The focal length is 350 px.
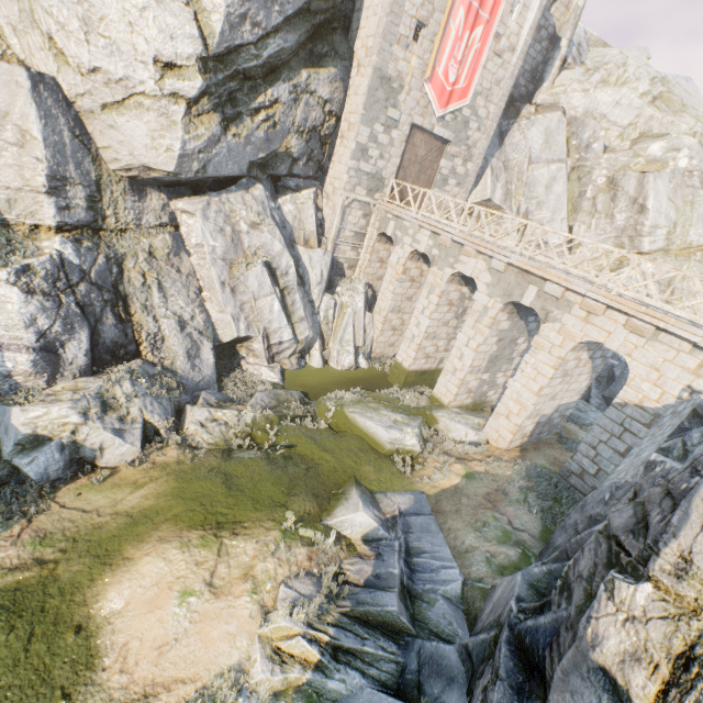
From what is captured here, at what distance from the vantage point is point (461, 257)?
49.6 ft

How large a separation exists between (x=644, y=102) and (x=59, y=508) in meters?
37.5

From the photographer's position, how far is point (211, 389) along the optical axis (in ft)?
48.2

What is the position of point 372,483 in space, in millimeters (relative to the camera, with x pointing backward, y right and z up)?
(-11133, 678, -4192)

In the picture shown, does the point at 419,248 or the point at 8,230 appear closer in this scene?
the point at 8,230

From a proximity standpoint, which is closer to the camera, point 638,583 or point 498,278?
point 638,583

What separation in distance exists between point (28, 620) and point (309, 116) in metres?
19.5

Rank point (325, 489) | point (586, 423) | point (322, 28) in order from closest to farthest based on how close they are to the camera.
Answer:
point (325, 489), point (322, 28), point (586, 423)

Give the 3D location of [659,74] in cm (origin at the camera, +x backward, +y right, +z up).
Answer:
(-2578, 2260, 2034)

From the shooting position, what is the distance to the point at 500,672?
492 centimetres

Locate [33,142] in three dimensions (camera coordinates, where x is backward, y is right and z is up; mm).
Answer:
(-11281, -10206, 6716)

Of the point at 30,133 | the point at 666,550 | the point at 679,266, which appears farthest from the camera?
the point at 679,266

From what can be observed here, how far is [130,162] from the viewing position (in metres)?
13.2

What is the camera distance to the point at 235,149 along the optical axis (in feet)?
47.9

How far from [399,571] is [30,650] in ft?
23.9

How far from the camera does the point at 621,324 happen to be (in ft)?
34.3

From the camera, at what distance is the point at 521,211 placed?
23.9 metres

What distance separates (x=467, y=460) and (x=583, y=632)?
9.31 m

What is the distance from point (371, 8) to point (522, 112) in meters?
13.3

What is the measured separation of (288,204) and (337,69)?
648cm

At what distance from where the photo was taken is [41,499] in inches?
364

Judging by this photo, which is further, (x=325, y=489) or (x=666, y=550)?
(x=325, y=489)

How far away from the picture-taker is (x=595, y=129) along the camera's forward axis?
24.7m
